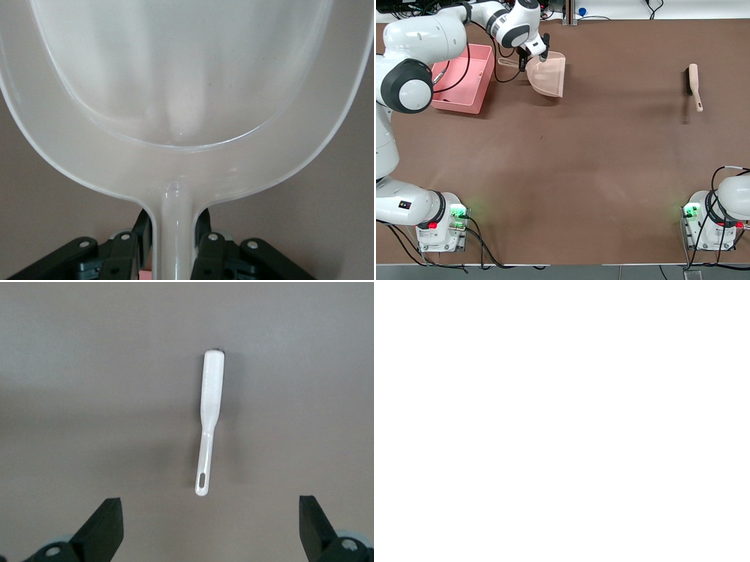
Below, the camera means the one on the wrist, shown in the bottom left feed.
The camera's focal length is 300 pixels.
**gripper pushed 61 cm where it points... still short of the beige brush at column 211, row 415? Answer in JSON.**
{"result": false}

